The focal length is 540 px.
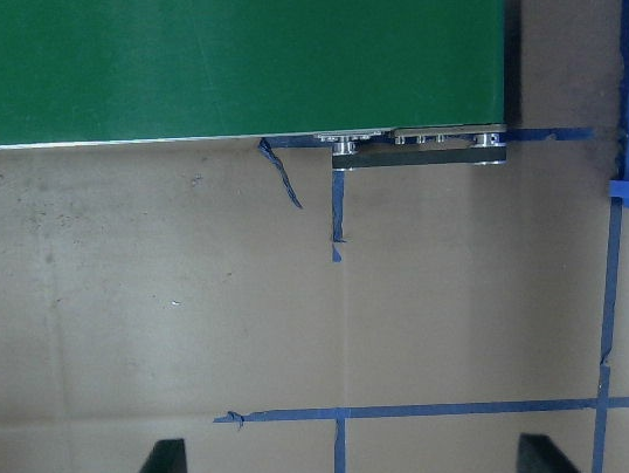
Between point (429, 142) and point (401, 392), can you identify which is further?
point (401, 392)

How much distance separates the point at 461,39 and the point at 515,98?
0.101 meters

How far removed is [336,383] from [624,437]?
10.70 inches

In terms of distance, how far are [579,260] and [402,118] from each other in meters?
0.217

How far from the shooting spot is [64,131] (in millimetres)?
374

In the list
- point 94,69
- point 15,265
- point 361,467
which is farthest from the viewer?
point 361,467

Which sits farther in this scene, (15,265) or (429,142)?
(15,265)

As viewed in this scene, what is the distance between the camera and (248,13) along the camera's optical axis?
370 millimetres

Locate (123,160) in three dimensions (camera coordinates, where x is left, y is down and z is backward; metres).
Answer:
(0.157, -0.062, -0.447)

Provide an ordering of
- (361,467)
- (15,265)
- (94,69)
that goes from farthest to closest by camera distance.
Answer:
(361,467)
(15,265)
(94,69)

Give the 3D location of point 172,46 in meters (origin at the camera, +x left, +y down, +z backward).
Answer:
(0.096, -0.129, -0.371)

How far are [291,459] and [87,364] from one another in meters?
0.200

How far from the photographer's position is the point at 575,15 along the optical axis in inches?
17.50

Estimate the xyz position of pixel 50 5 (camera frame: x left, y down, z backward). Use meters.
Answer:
(0.177, -0.155, -0.366)

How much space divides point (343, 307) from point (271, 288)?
6.4 cm

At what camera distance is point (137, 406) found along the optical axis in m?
0.475

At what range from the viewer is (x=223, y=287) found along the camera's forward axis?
1.523 ft

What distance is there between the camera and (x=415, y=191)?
459mm

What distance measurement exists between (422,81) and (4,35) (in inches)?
11.23

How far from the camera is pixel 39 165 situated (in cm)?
44.5

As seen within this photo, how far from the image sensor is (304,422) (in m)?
0.482

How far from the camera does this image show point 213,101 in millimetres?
375
